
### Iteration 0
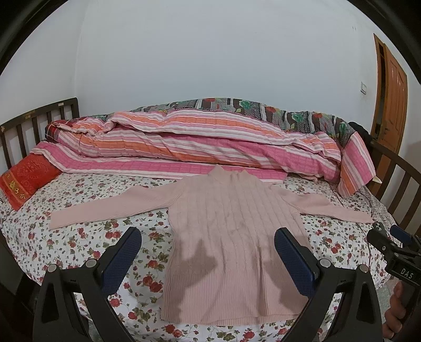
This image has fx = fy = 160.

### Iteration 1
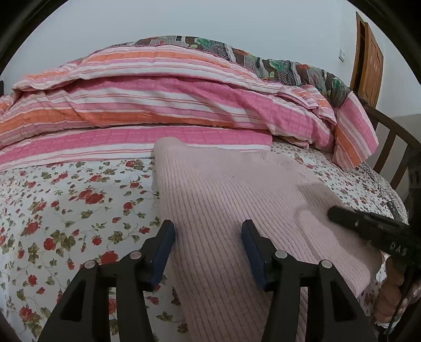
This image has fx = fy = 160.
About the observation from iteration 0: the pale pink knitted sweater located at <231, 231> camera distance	37.1 cm
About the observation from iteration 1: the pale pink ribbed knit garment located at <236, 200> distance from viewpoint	15.1 cm
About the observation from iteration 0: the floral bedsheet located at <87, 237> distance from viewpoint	29.6 cm
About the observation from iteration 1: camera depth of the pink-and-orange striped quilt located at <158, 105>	29.7 cm
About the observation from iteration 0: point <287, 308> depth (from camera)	21.4 cm
